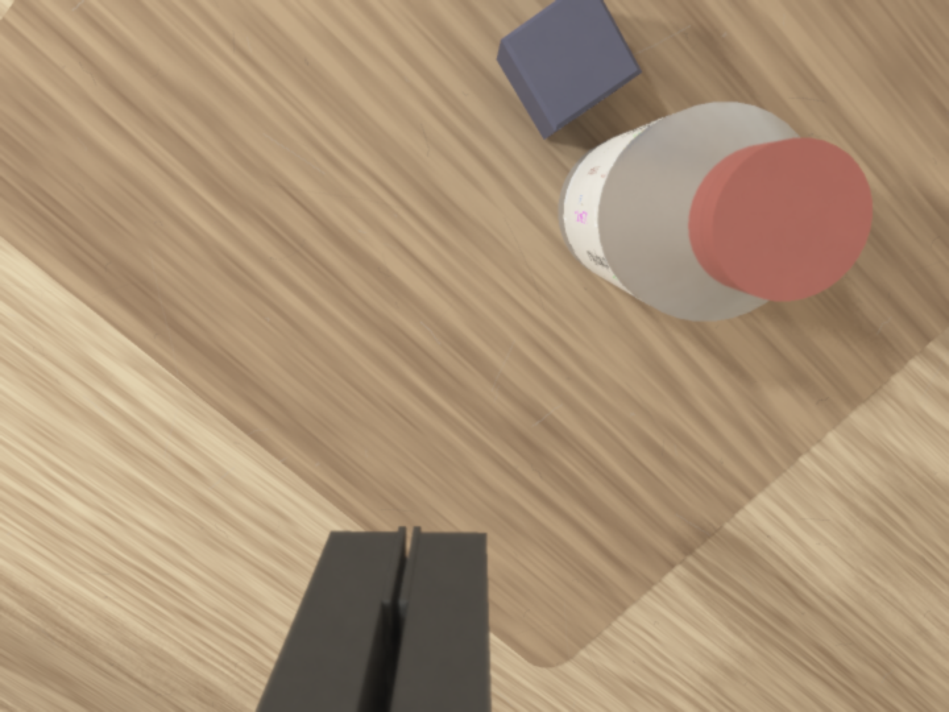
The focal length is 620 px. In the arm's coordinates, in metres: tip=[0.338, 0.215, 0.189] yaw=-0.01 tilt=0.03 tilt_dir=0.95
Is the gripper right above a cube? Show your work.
Cube: pixel (566, 61)
Going straight down, the gripper lands at: (443, 357)
Gap right in the picture ~ 0.039 m
Gap up in the picture ~ 0.103 m
Picture right, in the arm's axes = (cos(yaw), sin(yaw)) = (cos(-0.01), sin(-0.01)) = (1.000, -0.010)
Picture up, in the arm's axes = (-sin(yaw), cos(yaw)) = (0.010, 1.000)
Move = gap right * picture right + gap up * picture up = 0.039 * (1.000, -0.010) + 0.103 * (0.010, 1.000) = (0.040, 0.103) m
Target = tip + move = (0.338, 0.215) + (0.040, 0.103) = (0.378, 0.318) m
Distance to move = sqrt(0.040**2 + 0.103**2) = 0.110 m
Lined up (within 0.02 m)? 0.110 >= 0.02, so no
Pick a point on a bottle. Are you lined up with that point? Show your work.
Bottle: pixel (716, 211)
Going straight down, the gripper lands at: (443, 357)
Gap right in the picture ~ 0.054 m
Gap up in the picture ~ 0.060 m
Picture right, in the arm's axes = (cos(yaw), sin(yaw)) = (cos(-0.01), sin(-0.01)) = (1.000, -0.010)
Picture up, in the arm's axes = (-sin(yaw), cos(yaw)) = (0.010, 1.000)
Move = gap right * picture right + gap up * picture up = 0.054 * (1.000, -0.010) + 0.060 * (0.010, 1.000) = (0.055, 0.059) m
Target = tip + move = (0.338, 0.215) + (0.055, 0.059) = (0.393, 0.274) m
Distance to move = sqrt(0.055**2 + 0.059**2) = 0.081 m
Lined up (within 0.02 m)? 0.081 >= 0.02, so no
